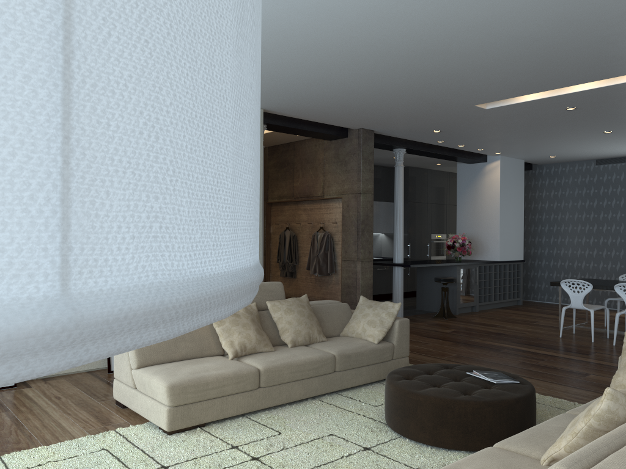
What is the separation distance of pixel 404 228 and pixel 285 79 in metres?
7.32

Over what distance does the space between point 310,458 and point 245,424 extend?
769 mm

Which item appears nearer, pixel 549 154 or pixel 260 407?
pixel 260 407

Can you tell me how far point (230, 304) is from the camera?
0.21 meters

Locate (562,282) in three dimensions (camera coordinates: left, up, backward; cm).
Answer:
(-348, -67, -755)

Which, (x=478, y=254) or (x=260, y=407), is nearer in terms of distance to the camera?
(x=260, y=407)

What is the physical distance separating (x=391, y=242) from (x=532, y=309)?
11.3ft

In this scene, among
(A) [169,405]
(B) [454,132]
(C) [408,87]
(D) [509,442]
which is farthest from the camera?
(B) [454,132]

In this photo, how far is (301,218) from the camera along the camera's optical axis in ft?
30.3

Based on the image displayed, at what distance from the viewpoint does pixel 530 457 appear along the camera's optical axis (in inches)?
99.7

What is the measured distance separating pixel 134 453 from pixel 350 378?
202 centimetres

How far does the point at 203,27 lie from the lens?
0.61ft

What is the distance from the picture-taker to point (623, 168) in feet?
34.7

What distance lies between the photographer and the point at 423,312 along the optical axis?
32.6 ft

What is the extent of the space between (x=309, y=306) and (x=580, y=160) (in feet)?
27.5

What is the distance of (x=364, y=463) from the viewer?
3.27 m

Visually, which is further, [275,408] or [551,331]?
[551,331]

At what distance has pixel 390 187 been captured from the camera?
492 inches

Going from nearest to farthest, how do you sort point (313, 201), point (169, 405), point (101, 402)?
point (169, 405) < point (101, 402) < point (313, 201)

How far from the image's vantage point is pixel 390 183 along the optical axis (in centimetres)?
1250

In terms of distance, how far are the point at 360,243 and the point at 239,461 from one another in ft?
16.5

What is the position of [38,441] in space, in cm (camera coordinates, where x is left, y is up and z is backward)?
(182, -138, -361)

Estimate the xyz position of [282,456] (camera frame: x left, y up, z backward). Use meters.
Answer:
(0.19, -1.38, -3.37)
